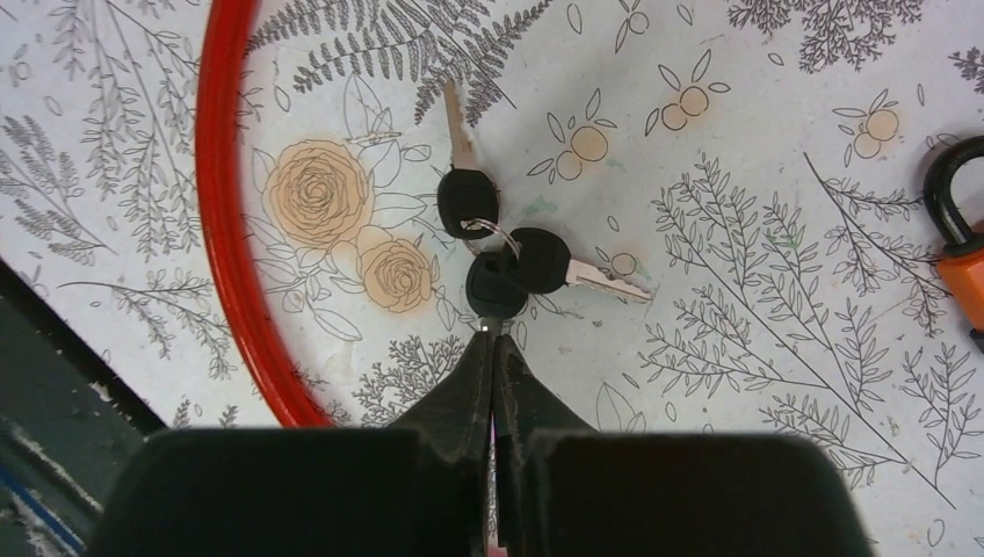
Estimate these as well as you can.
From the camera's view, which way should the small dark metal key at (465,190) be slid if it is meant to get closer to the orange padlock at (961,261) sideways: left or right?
Right.

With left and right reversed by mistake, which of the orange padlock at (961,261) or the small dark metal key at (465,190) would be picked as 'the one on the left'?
The orange padlock.

